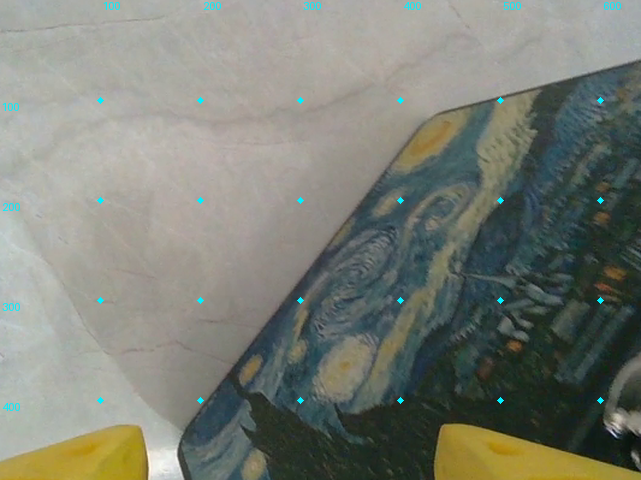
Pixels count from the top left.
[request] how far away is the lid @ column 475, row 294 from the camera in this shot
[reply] 0.16 m
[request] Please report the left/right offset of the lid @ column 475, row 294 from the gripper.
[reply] right by 0.06 m
